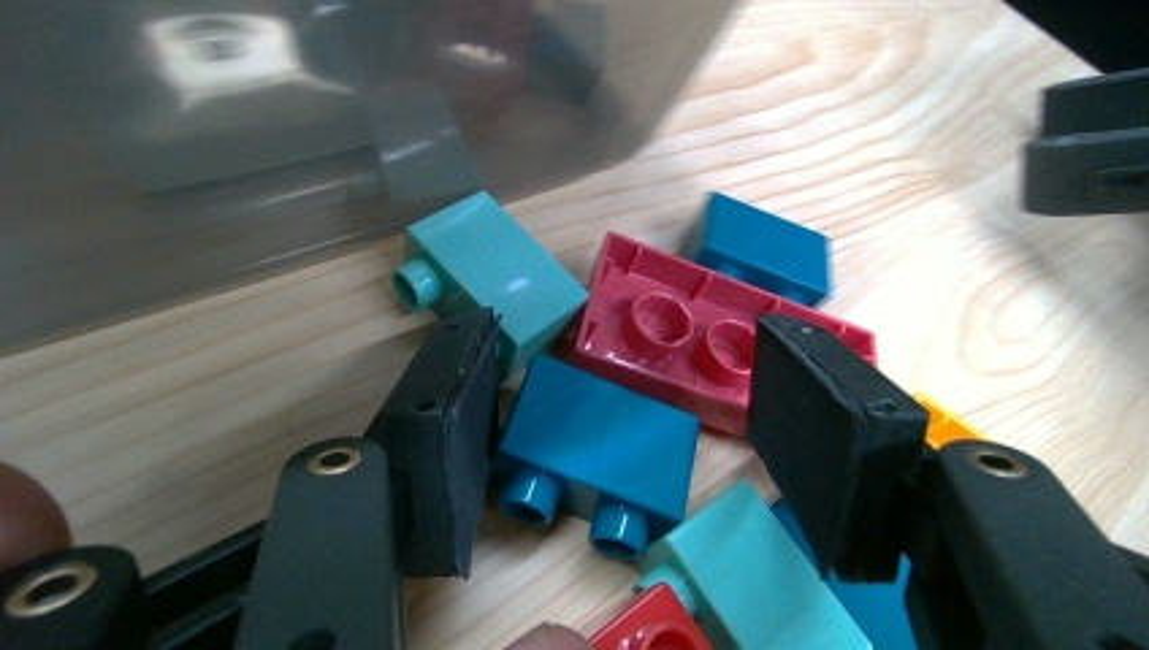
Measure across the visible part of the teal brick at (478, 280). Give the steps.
Real size ≈ 3.0 cm
Edges: (421, 223), (543, 345)
Size in the image = sqrt((543 - 421)^2 + (345 - 223)^2) = 173 px
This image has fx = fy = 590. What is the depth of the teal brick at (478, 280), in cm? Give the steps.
Depth = focal length * real size / size in the image = 590 * 3.0 / 173 = 10.2 cm
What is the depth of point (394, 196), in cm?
11.3
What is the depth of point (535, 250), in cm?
10.4
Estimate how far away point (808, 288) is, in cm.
13.4
